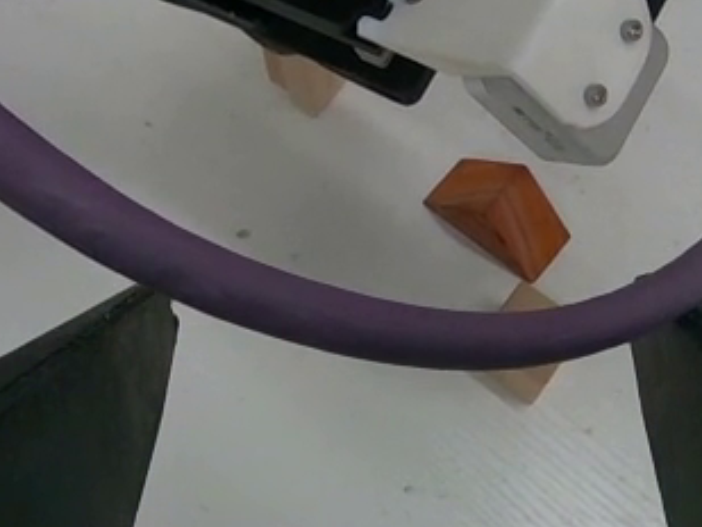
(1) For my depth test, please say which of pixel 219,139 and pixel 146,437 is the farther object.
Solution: pixel 219,139
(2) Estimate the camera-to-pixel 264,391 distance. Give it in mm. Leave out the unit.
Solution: 358
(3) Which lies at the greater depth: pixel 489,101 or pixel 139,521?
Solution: pixel 139,521
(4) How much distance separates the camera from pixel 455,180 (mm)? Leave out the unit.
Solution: 384
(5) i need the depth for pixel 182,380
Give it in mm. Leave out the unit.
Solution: 361
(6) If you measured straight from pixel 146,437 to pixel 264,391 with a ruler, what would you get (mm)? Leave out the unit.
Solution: 219
